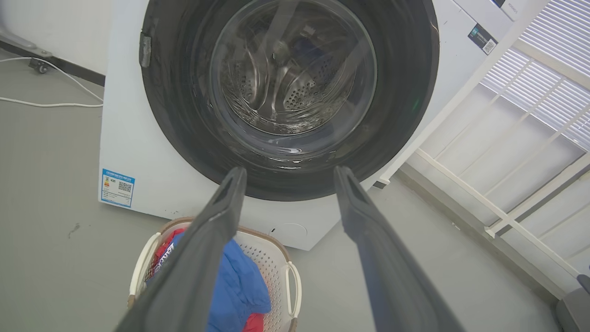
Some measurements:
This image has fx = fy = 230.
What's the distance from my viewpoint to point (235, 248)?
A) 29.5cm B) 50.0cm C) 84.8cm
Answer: B) 50.0cm
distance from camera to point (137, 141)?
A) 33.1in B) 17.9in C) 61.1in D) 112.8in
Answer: B) 17.9in
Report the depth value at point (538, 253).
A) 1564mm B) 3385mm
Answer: A) 1564mm
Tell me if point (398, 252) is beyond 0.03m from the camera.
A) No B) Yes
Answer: B) Yes
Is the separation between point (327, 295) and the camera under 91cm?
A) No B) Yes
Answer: B) Yes
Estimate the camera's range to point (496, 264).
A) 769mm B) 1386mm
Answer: B) 1386mm
